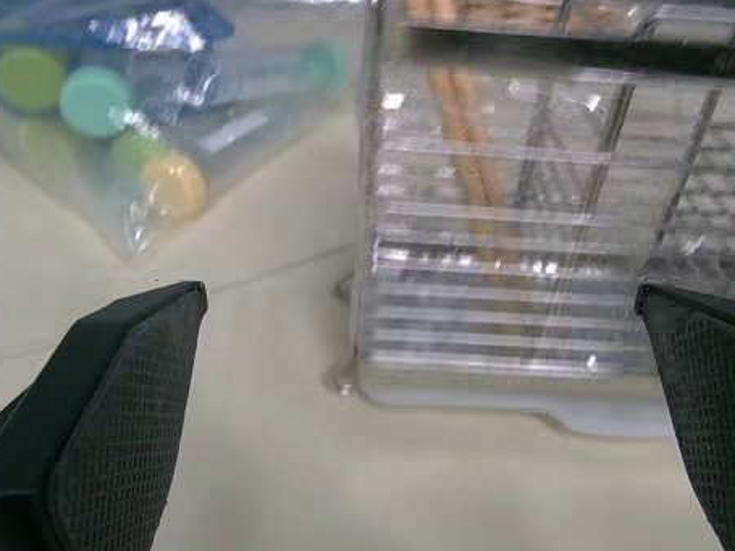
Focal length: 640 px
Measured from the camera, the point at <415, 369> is 23.3cm away.
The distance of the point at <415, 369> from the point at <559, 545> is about 7.4cm.
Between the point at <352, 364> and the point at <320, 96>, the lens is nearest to the point at <352, 364>.
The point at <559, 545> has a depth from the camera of 18.8cm.
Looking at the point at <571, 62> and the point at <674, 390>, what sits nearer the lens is the point at <674, 390>.
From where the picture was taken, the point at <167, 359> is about 8.5cm away.
